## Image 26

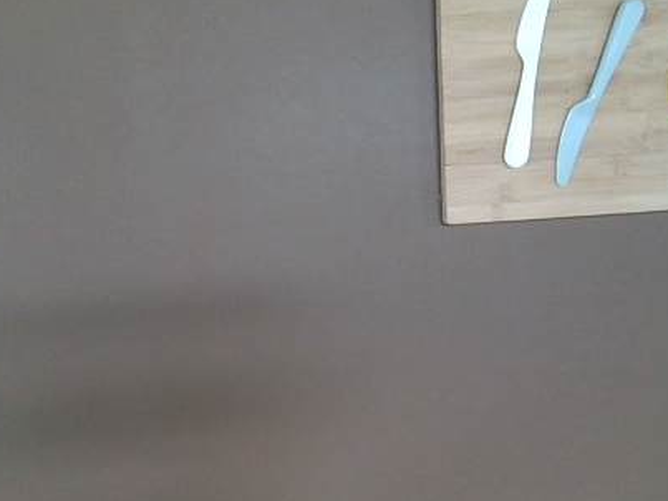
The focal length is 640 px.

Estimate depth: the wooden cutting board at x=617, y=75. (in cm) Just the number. 61.3
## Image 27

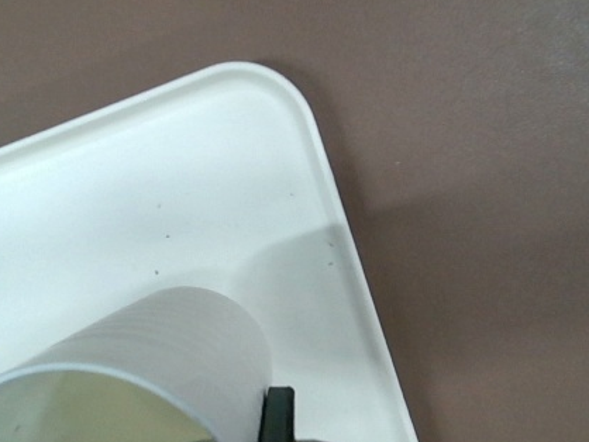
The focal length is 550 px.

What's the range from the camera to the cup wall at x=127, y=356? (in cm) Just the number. 11.6
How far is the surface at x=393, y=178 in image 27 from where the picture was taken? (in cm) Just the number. 22.5
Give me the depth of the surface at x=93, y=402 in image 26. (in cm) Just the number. 62.1
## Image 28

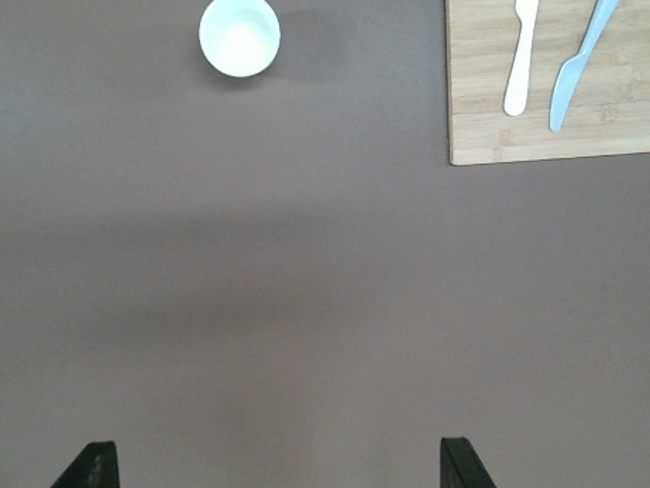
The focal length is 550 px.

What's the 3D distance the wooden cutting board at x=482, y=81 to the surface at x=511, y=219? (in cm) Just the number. 15.7
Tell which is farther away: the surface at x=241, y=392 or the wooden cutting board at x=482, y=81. surface at x=241, y=392
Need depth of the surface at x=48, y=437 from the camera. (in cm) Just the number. 68.7
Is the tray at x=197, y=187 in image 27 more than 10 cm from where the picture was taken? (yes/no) yes
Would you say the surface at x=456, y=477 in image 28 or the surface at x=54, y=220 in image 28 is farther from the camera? surface at x=54, y=220 in image 28
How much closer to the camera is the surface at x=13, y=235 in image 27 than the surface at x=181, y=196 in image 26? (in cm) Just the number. 35.3
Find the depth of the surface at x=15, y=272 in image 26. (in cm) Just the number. 60.6
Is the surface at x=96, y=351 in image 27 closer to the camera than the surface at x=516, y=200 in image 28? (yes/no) yes
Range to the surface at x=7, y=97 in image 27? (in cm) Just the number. 25.0
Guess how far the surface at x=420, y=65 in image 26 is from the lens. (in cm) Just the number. 61.6
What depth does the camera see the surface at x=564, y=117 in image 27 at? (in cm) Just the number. 21.1
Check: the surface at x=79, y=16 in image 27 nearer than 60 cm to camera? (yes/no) yes
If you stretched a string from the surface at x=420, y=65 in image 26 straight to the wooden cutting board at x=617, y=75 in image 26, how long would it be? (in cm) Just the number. 17.9
